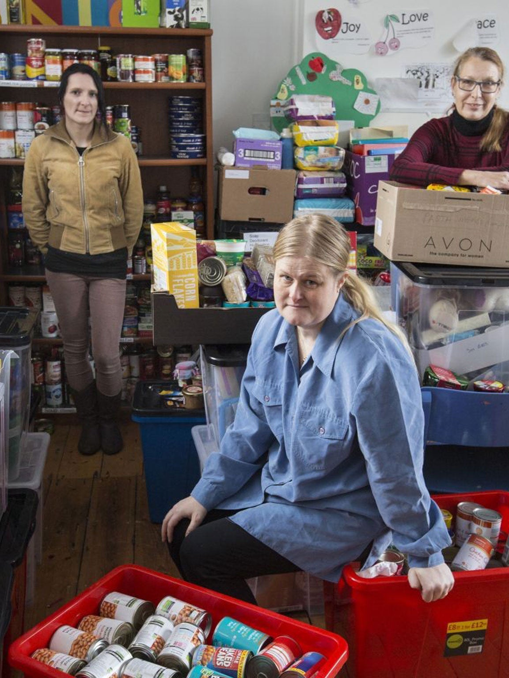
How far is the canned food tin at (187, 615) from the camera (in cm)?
162.9
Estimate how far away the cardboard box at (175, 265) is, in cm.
202.7
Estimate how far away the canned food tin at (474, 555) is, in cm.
183.3
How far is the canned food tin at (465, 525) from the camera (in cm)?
195.0
